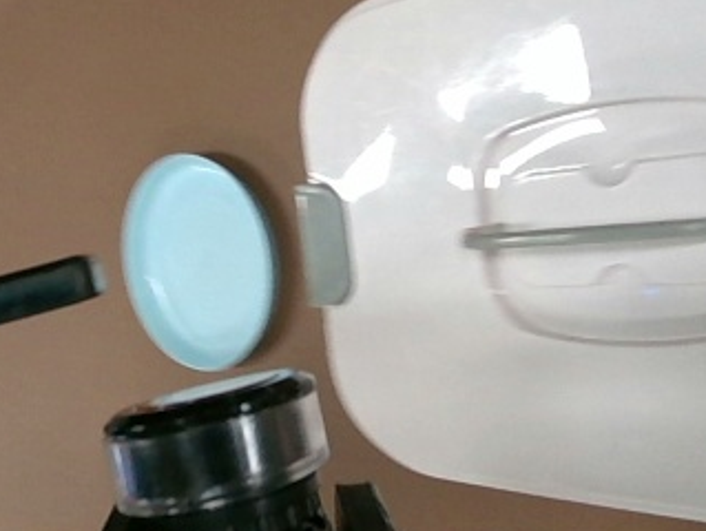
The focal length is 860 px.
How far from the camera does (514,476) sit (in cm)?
39.8

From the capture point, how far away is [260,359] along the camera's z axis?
2.294ft

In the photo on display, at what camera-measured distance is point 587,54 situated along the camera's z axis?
34.3cm

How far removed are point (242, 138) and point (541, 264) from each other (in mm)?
367

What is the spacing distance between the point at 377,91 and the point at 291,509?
30.6 centimetres

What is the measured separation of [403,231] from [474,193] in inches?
1.68

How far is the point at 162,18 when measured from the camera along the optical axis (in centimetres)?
72.2

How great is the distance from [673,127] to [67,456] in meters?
0.764

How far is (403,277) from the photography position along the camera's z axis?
1.361 ft

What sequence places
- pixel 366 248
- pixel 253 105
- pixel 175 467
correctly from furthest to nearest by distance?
pixel 253 105 → pixel 366 248 → pixel 175 467

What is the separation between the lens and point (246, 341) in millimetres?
689

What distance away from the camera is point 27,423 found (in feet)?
3.134

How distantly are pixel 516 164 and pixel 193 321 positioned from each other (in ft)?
1.405

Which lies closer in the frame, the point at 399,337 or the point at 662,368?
the point at 662,368

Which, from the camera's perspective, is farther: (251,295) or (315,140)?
(251,295)

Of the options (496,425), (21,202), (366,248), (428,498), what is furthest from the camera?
(21,202)

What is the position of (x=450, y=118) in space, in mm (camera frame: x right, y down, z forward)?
(43, -67, 386)

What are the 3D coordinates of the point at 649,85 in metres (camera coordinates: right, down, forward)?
(0.113, -0.070, 0.330)

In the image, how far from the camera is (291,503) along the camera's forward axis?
0.419 feet

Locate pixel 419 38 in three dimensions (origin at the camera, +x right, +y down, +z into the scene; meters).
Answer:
(0.030, -0.104, 0.388)

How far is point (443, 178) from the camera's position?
393 mm

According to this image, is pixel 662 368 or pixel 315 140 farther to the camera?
pixel 315 140

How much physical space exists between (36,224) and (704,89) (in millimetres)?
740
